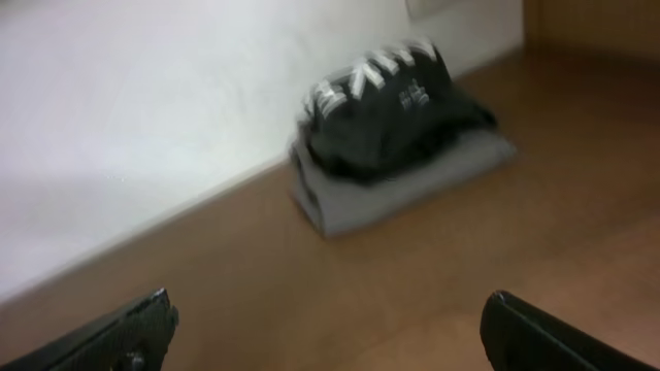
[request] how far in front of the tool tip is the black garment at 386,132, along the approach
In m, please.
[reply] 0.334 m
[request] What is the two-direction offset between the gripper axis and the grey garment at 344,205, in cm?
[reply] Right 2.0 cm, then down 12.4 cm
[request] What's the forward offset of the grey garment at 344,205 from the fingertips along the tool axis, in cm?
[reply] 29.3 cm
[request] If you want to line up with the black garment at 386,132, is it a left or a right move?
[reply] Right
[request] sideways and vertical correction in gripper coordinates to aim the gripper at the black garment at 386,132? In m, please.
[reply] Right 0.071 m, then down 0.043 m
